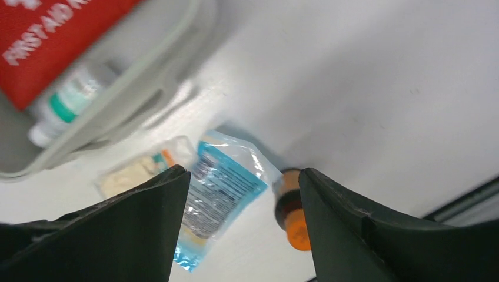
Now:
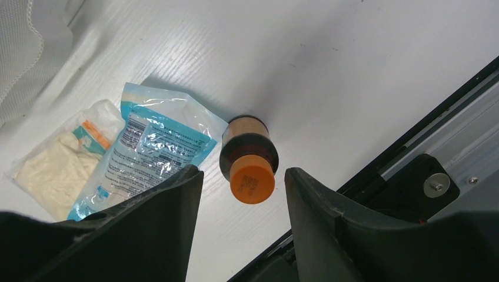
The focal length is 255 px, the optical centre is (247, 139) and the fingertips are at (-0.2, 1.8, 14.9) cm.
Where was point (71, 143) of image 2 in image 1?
[149, 165]
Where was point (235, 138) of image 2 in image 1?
[292, 191]
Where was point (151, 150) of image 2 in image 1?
[213, 184]
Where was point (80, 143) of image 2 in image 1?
[156, 167]
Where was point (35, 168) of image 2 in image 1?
[116, 180]
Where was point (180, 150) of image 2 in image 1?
[236, 188]
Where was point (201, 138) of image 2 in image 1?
[255, 181]
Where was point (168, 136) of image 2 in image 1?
[229, 175]
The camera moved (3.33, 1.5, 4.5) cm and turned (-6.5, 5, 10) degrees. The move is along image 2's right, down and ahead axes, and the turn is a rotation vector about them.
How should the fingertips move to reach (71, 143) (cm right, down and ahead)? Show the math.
Match in image 1: (149, 165)
Lens distortion: small
Corrected for the turn = (149, 165) rotated by (6.5, -5, -10) degrees = (127, 156)
Shift in x = 127 - 71 = 56 px
Pixels from centre = 127 - 247 = -120 px
Depth = (focal length * move right - pixels from centre * move ahead) / shift = (255 * 3.33 - (-120) * 4.5) / 56 = (849.15 - (-540)) / 56 = 1389.15 / 56 = 24.8 cm
Right of the camera: about -17.4 cm
Down from the camera: about 0.4 cm
From the fingertips = (right, down, depth) - fingertips = (-17.4, 0.4, 24.8) - (-0.2, 1.8, 14.9) = (-17.2, -1.4, 9.9) cm
Between the fingers? no
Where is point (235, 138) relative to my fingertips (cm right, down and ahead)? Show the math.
Match in image 1: (292, 191)
Lens distortion: small
Corrected for the turn = (292, 191) rotated by (6.5, -5, -10) degrees = (275, 155)
Shift in x = 275 - 235 = 40 px
Pixels from centre = 275 - 247 = 28 px
Depth = (focal length * move right - pixels from centre * move ahead) / shift = (255 * 3.33 - 28 * 4.5) / 40 = (849.15 - 126) / 40 = 723.15 / 40 = 18.1 cm
Right of the camera = (x - centre x) * depth / focal length = (235 - 247) * 18.1 / 255 = -0.9 cm
Down from the camera = (y - centre y) * depth / focal length = (138 - 139) * 18.1 / 255 = -0.1 cm
From the fingertips = (right, down, depth) - fingertips = (-0.9, -0.1, 18.1) - (-0.2, 1.8, 14.9) = (-0.7, -1.9, 3.2) cm
Between the fingers? no
